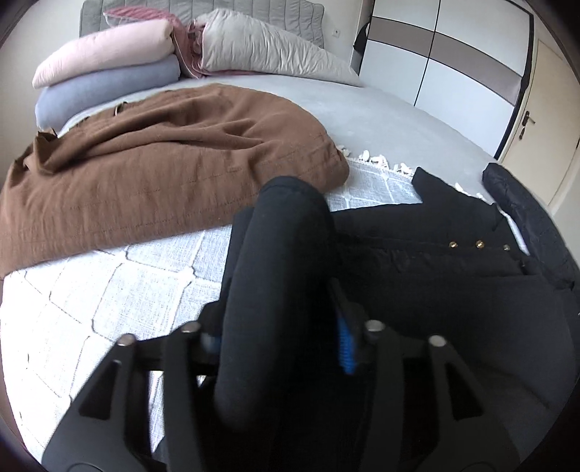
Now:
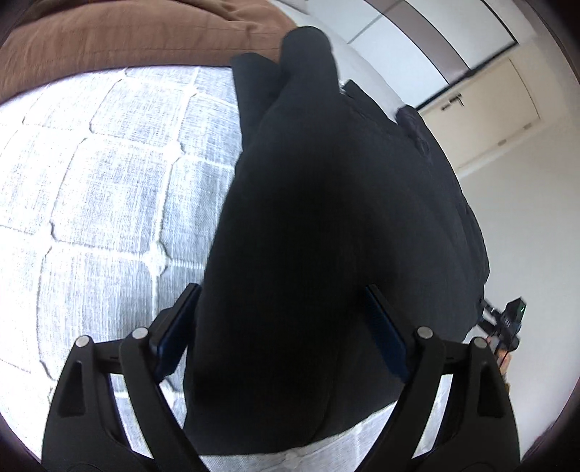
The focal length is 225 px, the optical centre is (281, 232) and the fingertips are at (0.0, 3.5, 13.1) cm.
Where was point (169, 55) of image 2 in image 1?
[162, 228]
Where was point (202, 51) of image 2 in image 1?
[197, 214]
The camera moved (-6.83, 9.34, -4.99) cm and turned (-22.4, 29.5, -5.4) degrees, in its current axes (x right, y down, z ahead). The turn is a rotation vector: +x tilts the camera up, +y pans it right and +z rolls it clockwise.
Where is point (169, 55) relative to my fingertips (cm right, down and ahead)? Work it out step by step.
In image 1: (162, 228)
Lens distortion: too large to triangulate
Depth ≈ 13.9 cm
Right of the camera ≈ -10.4 cm
Down from the camera ≈ -16.3 cm
Offset = (right, down, depth) − fingertips = (-10.4, -16.3, 13.9) − (0.0, 3.5, 13.1) = (-10.4, -19.8, 0.8) cm
Is that point where the fingertips would close? no
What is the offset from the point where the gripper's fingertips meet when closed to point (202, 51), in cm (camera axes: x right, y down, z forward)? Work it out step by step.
In image 1: (197, 214)
Lens distortion: too large to triangulate
Depth ≈ 15.8 cm
Right of the camera ≈ -7.9 cm
Down from the camera ≈ -17.9 cm
Offset = (right, down, depth) − fingertips = (-7.9, -17.9, 15.8) − (0.0, 3.5, 13.1) = (-7.9, -21.4, 2.7) cm
Is that point where the fingertips would close? no
